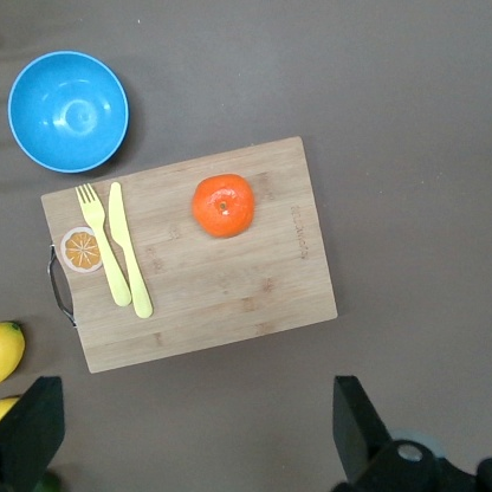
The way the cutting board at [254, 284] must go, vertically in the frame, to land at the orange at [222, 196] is up.
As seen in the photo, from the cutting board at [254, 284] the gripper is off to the left.
